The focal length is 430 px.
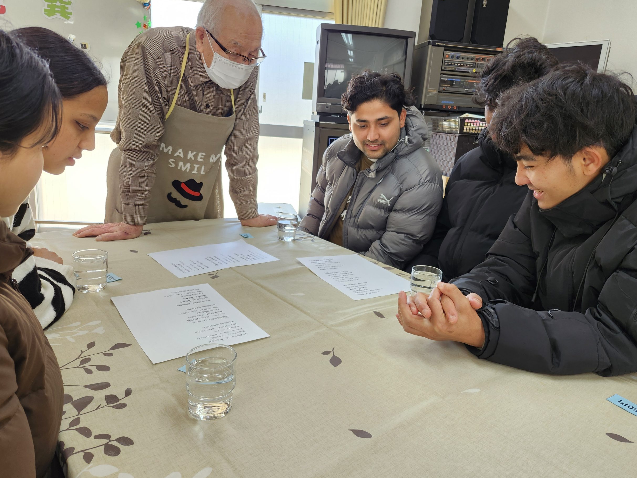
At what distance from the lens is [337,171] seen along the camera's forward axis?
1889 mm

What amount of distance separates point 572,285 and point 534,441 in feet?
1.52

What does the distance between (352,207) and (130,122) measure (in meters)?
0.87

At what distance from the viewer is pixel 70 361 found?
2.26 feet

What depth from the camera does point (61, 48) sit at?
0.93 metres

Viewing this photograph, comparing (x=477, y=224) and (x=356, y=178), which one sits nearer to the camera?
(x=477, y=224)

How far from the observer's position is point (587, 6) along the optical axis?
11.1ft

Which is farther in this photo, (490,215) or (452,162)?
(452,162)

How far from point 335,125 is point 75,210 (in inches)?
91.0

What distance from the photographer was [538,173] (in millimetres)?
880

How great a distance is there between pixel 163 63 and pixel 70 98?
60 cm

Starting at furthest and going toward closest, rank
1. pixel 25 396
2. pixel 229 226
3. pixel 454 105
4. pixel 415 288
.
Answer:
pixel 454 105
pixel 229 226
pixel 415 288
pixel 25 396

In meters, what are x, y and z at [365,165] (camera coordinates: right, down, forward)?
(0.22, -0.33, 1.96)

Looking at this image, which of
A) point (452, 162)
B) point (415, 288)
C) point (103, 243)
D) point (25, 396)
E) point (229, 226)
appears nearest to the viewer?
point (25, 396)

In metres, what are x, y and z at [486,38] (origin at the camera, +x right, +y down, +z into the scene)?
(1.25, -1.49, 3.18)

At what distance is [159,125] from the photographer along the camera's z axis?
4.86 ft

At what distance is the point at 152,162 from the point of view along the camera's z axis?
1.51 metres

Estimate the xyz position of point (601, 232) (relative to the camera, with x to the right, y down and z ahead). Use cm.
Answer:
(56, -1, 84)

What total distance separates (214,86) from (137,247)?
66 centimetres

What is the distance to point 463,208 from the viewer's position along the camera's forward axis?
4.96 ft

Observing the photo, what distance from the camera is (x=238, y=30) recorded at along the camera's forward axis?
147cm

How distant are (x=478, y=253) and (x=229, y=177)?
97 centimetres

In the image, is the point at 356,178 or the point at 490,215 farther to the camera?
the point at 356,178
